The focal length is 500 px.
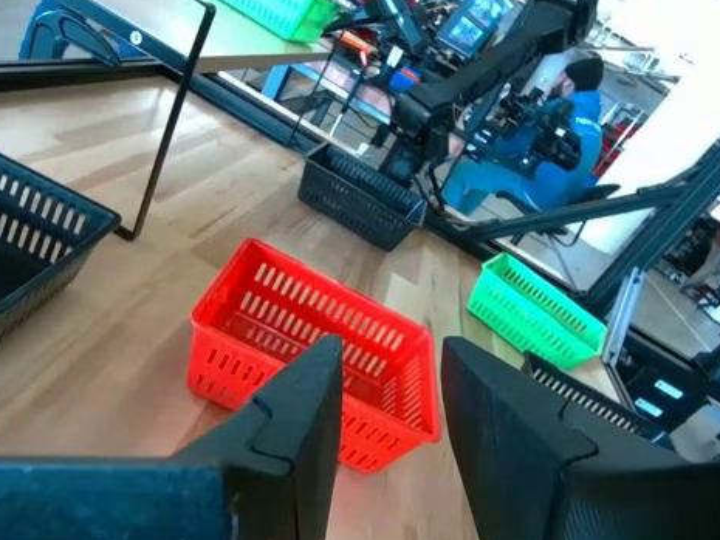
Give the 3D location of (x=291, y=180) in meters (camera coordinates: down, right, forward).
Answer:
(-0.116, -0.088, 0.651)

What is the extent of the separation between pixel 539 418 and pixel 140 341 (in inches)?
11.42

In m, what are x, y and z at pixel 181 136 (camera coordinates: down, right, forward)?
(-0.158, -0.211, 0.591)

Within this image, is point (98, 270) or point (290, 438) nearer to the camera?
point (290, 438)

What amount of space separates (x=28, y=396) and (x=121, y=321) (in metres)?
0.078

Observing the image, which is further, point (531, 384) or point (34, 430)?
point (34, 430)

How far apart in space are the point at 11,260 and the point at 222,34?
0.236 meters

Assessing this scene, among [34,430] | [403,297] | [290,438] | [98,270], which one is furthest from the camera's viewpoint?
[403,297]

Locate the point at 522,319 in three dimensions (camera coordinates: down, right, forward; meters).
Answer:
(0.055, 0.181, 0.559)

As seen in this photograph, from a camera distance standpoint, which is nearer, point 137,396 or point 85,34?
point 137,396

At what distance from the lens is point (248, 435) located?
6.3 centimetres

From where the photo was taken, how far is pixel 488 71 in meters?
0.647

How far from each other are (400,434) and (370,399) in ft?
0.294

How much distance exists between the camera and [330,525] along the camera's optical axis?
272 mm

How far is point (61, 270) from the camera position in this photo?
260mm

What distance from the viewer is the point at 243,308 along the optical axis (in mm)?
373

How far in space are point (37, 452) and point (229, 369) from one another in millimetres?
95

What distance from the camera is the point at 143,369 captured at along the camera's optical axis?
29.2cm

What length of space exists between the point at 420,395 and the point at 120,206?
11.30 inches

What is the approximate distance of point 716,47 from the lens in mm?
2611

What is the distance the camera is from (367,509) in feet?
0.963

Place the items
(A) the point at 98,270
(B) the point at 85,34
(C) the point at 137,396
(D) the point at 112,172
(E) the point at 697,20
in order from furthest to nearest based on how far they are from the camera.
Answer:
(E) the point at 697,20, (B) the point at 85,34, (D) the point at 112,172, (A) the point at 98,270, (C) the point at 137,396

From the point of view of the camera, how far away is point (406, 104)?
0.691m
